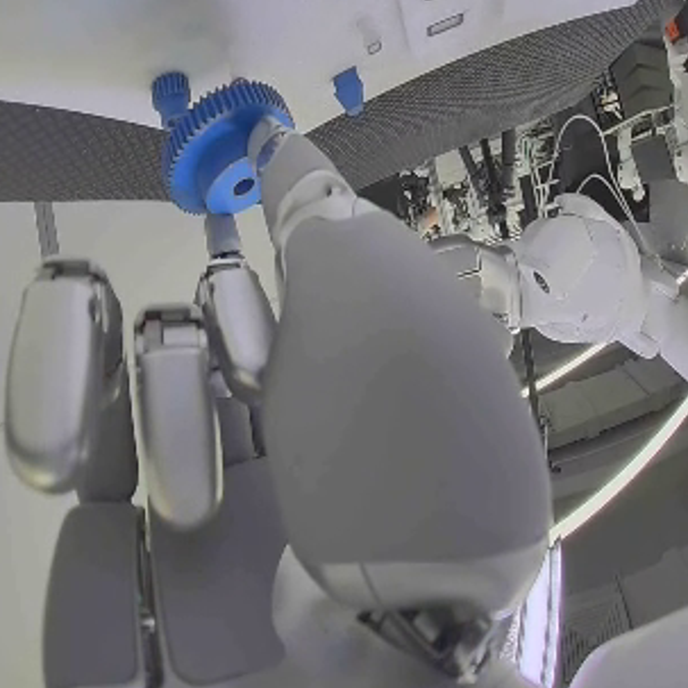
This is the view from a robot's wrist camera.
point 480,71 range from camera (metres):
0.23
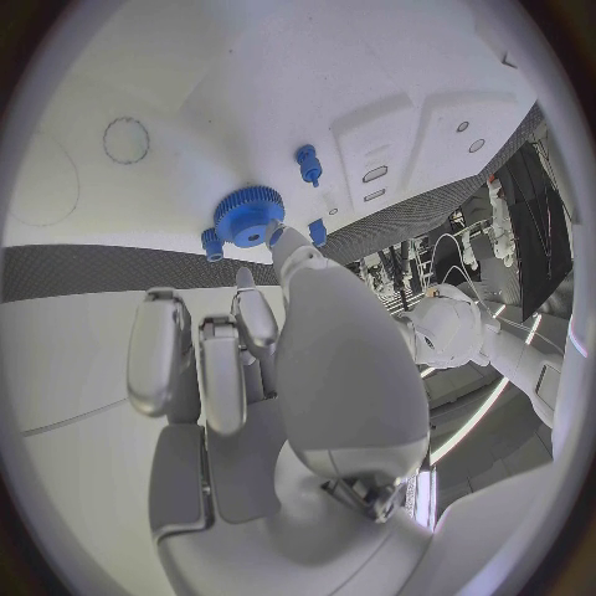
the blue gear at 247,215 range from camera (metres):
0.12
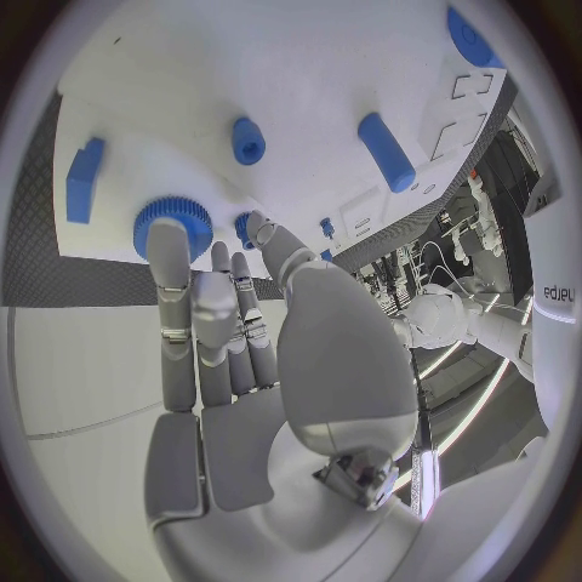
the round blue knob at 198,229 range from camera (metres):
0.11
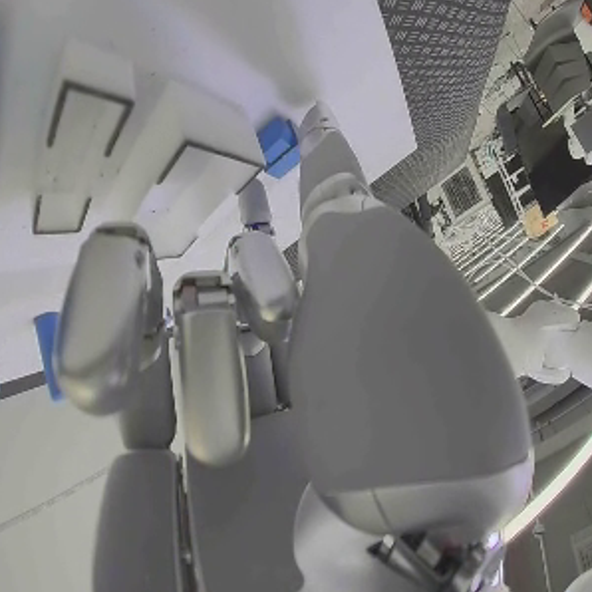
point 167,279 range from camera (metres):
0.21
